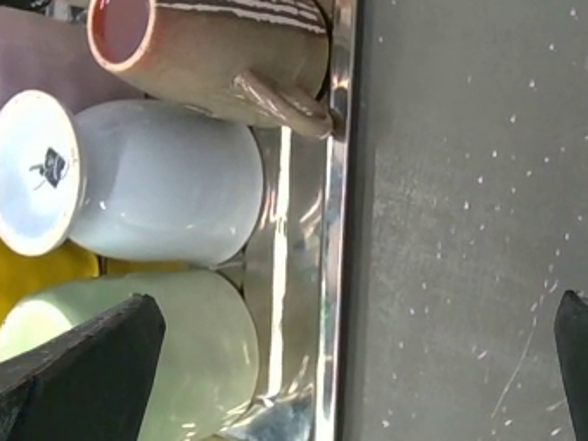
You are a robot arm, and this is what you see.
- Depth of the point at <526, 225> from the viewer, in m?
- ~0.255 m
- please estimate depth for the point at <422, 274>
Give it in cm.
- ~28.3 cm
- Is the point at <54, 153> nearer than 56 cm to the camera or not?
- yes
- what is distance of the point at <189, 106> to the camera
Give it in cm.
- ~29.1 cm
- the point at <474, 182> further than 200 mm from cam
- yes
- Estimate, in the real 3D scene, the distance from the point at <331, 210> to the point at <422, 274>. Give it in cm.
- ~5.1 cm
